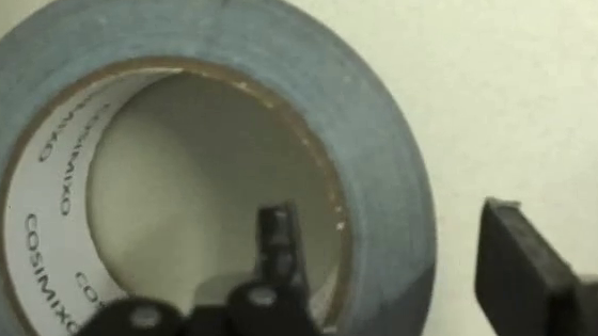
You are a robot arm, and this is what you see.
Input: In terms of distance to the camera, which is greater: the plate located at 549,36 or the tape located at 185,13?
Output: The plate lies farther out.
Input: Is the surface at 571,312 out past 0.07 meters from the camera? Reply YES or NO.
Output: YES
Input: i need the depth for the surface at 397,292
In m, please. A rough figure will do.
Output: Around 0.17 meters.
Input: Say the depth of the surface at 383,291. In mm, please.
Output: 167 millimeters or so.
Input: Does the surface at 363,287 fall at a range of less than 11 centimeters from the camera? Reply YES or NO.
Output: NO
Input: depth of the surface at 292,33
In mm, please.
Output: I'd say 167 millimeters.
